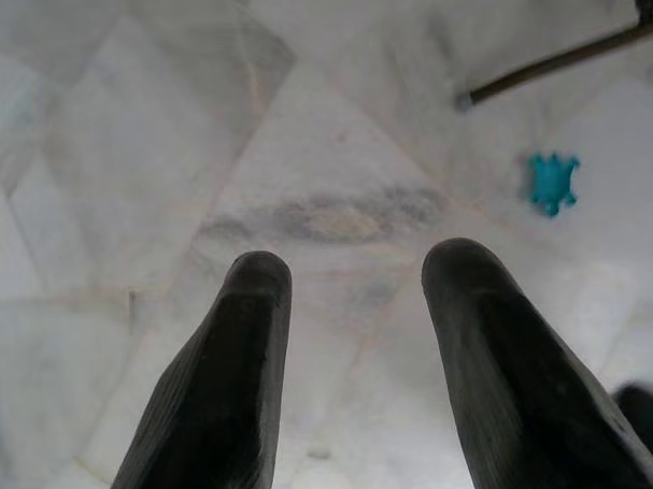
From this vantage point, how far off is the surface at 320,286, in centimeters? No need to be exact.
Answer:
~65 cm.
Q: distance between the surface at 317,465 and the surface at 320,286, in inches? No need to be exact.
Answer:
~10 in.
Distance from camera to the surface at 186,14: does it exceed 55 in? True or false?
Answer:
False.
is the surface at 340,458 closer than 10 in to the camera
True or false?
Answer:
False.
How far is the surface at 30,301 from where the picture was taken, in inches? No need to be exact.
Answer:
~29 in.
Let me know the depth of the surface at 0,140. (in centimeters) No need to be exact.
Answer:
~83 cm.
